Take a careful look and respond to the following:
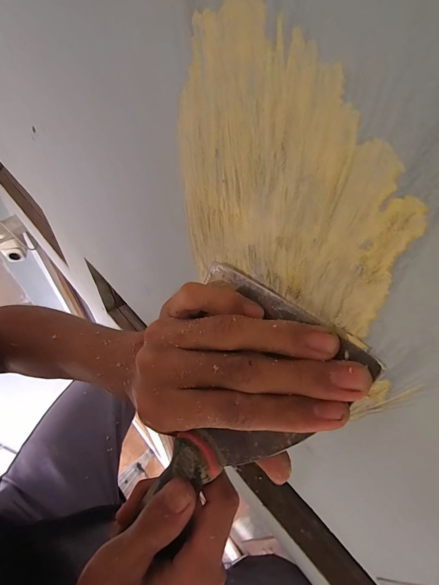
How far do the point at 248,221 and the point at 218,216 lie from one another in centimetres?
2.3

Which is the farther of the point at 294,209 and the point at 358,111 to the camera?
the point at 294,209

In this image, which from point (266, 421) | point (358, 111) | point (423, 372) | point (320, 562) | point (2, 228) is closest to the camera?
point (358, 111)

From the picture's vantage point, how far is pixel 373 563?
0.239 metres

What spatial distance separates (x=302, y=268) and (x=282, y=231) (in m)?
0.017

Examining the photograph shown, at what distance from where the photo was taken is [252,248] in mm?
156

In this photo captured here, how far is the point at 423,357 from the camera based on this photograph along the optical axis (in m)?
0.112

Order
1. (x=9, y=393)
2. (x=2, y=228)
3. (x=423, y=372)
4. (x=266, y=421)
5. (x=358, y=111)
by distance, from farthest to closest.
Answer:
1. (x=9, y=393)
2. (x=2, y=228)
3. (x=266, y=421)
4. (x=423, y=372)
5. (x=358, y=111)

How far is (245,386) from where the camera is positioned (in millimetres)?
141

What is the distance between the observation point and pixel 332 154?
10.2cm

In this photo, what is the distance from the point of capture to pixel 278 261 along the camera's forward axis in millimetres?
146

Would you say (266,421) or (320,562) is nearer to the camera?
(266,421)

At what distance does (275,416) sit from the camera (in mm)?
135

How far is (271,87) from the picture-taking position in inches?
4.22

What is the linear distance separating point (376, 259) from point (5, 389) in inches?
75.71

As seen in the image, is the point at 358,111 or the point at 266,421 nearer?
the point at 358,111

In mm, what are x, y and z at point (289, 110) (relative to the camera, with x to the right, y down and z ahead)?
(21, -56, 107)

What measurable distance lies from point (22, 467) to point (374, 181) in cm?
65.2

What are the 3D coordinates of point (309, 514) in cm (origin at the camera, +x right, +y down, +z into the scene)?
(11.5, 28.6, 39.2)

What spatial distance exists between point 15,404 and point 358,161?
6.495 feet

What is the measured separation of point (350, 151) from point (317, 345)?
0.241ft

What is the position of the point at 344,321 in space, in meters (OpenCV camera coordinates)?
(0.051, 0.013, 0.133)

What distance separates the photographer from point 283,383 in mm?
135
